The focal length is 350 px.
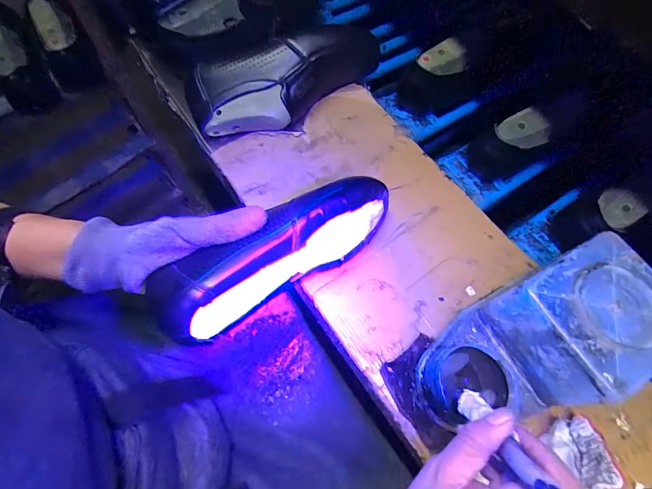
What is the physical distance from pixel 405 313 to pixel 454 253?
9.8cm

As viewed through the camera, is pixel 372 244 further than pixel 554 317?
Yes

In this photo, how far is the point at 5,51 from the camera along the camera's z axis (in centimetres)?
49.2

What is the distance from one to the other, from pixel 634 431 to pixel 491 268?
19.8cm

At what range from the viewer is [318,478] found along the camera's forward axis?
0.431m

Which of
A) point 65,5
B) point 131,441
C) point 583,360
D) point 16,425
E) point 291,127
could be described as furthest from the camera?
point 65,5

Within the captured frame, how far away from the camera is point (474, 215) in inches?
16.89

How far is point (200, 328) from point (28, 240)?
0.178 m

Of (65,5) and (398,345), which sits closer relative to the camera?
(398,345)

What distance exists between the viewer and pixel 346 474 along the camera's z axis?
0.439 metres

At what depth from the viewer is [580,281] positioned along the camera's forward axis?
27.2 cm

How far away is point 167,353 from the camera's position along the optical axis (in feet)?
1.366

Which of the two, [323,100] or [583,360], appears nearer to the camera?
[583,360]

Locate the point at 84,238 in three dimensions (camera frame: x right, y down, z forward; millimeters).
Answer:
(-207, -5, 298)

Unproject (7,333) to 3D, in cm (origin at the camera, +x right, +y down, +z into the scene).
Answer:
(-22.0, 6.1, 24.0)

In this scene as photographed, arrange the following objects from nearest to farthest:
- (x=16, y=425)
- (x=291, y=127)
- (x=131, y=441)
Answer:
(x=16, y=425) → (x=131, y=441) → (x=291, y=127)

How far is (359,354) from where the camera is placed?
35.5 centimetres

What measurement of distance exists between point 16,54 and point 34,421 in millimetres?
551

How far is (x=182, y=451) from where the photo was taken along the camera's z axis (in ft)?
1.202

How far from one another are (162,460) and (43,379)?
0.168m

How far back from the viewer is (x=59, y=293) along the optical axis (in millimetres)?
384

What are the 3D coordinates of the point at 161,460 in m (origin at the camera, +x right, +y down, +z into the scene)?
(-0.162, 0.212, 0.341)

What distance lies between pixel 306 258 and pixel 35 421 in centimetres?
21.1
